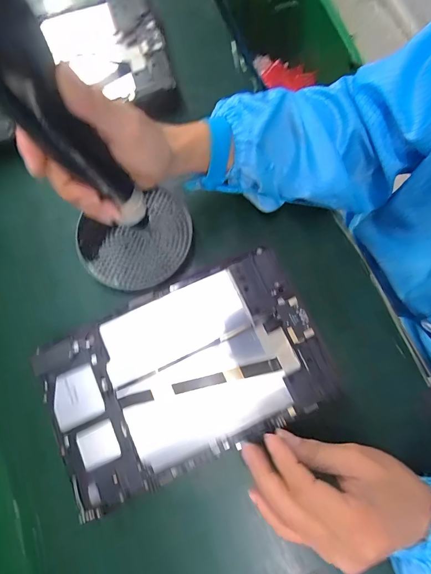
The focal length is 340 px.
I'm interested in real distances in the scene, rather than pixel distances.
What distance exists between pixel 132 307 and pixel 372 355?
0.789 ft

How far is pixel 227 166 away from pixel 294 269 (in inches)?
4.54

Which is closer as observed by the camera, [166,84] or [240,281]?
[240,281]

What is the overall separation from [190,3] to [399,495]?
58.4 cm

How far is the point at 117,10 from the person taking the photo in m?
0.390

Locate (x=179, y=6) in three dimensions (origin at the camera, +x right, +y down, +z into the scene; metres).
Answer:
(-0.048, -0.371, 0.445)

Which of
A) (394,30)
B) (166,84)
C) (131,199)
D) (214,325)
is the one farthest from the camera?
(394,30)

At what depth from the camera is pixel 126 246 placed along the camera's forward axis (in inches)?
13.68

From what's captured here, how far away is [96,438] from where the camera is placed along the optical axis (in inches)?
11.32

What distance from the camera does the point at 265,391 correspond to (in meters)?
0.294

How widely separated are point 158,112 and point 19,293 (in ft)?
0.825

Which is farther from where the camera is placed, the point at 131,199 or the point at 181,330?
the point at 181,330

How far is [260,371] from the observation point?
29.9cm

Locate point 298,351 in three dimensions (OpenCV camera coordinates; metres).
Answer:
(0.075, 0.058, 0.301)

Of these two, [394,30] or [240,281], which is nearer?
[240,281]

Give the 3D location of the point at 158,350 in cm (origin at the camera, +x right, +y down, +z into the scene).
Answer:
(-5.2, 5.8, 30.8)

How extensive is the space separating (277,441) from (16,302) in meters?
0.302

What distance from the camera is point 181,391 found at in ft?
0.975

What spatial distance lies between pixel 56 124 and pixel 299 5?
694mm

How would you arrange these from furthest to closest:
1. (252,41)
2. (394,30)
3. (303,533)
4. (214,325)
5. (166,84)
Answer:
1. (394,30)
2. (252,41)
3. (166,84)
4. (214,325)
5. (303,533)

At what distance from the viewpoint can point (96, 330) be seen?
31.2 centimetres

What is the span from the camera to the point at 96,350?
30.7cm

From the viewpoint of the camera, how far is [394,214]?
371 mm
